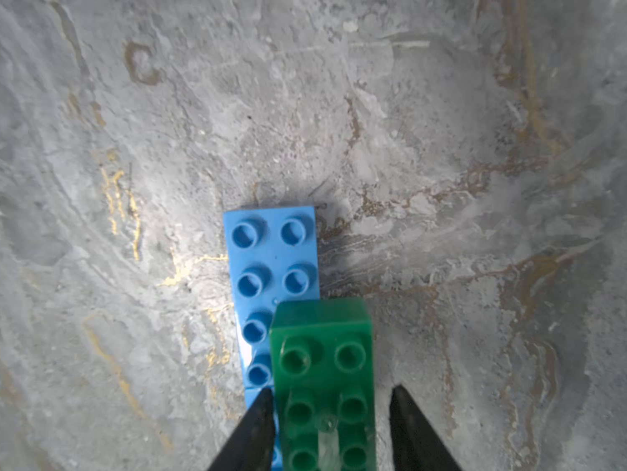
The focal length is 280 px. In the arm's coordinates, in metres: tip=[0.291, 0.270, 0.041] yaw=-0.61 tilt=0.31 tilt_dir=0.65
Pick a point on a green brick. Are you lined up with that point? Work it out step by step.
Green brick: at (320, 332)
Spot straight below the gripper: (337, 405)
Gap right in the image ≈ -0.006 m
Gap up in the image ≈ 0.028 m
Image right, in the arm's axes = (cos(yaw), sin(yaw)) = (cos(-0.61), sin(-0.61)) = (0.820, -0.573)
Image up, in the arm's axes = (-sin(yaw), cos(yaw)) = (0.573, 0.820)
Move = gap right · image right + gap up · image up = -0.006 · (0.820, -0.573) + 0.028 · (0.573, 0.820) = (0.011, 0.026) m
New position = tip + move = (0.291, 0.270) + (0.011, 0.026) = (0.302, 0.296) m
Length of the move = √(0.011² + 0.026²) = 0.028 m
Lined up (within 0.02 m)? 0.028 ≥ 0.02, so no
